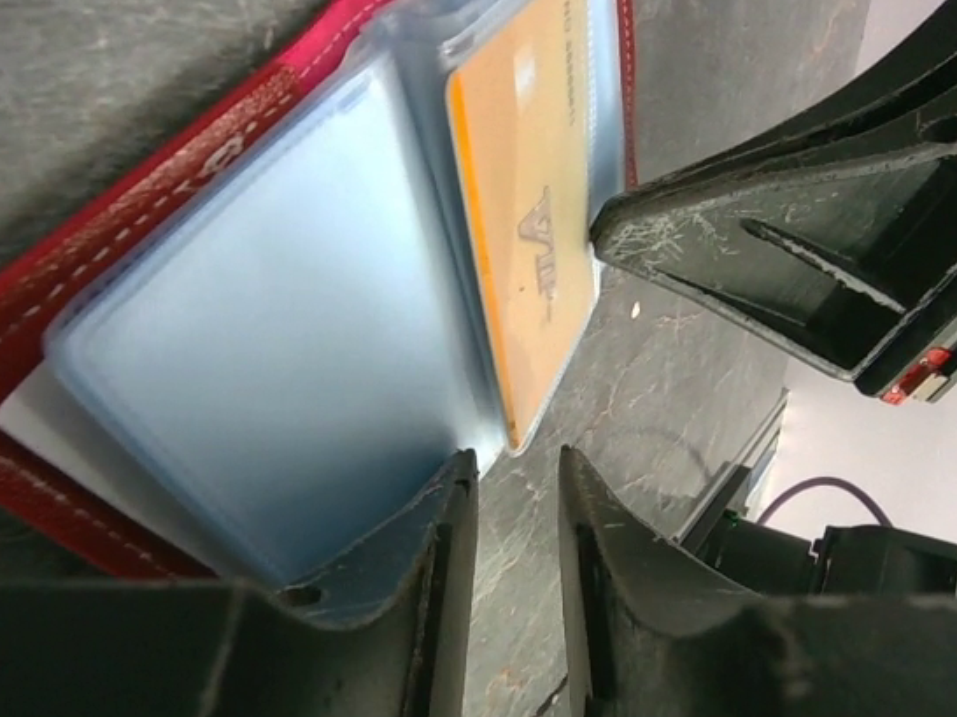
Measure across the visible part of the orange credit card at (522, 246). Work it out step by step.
Physical size ~ 8.6 cm
Edge pixels: (515, 17), (529, 435)
Apparent size = sqrt((529 - 515)**2 + (435 - 17)**2) = 418 px
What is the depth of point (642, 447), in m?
0.296
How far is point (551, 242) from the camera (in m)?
0.149
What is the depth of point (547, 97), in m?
0.130
